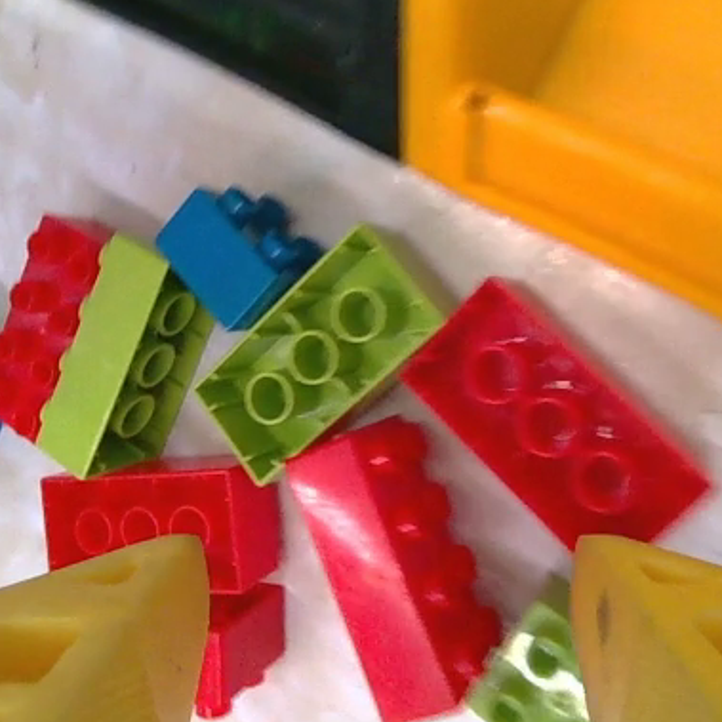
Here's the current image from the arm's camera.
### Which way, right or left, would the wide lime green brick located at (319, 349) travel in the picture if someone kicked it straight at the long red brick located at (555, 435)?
Right

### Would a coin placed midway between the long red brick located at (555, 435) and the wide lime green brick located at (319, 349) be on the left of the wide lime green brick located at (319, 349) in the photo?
No

